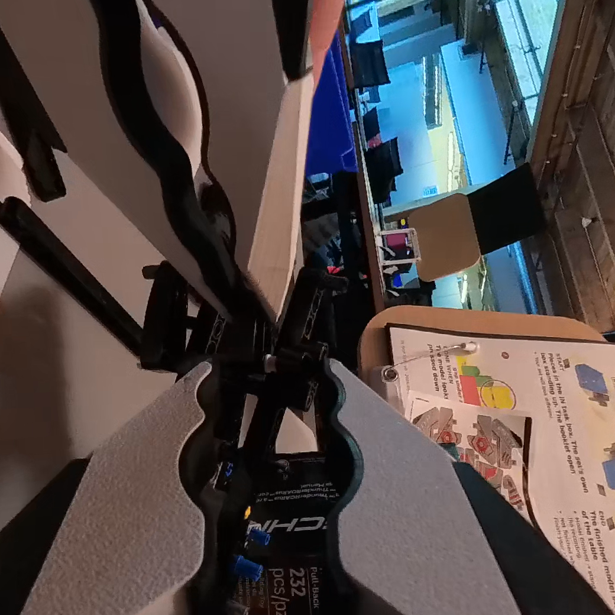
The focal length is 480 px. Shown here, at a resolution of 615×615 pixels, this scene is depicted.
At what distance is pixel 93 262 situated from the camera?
0.203 m

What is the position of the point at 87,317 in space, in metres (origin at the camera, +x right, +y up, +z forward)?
(-0.090, -0.006, 0.189)

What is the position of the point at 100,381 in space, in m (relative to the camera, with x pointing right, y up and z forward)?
(-0.086, -0.032, 0.187)

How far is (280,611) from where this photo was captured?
194mm

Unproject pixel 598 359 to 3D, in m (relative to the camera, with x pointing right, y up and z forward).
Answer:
(0.247, -0.052, 0.430)

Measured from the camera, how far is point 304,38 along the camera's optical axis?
4.14 inches

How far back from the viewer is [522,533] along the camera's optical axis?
0.246ft

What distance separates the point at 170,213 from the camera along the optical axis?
13.0 cm

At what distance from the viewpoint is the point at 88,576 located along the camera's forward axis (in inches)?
2.39

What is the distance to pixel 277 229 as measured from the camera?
129mm

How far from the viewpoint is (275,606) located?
195mm

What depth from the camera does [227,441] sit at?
14.3 cm
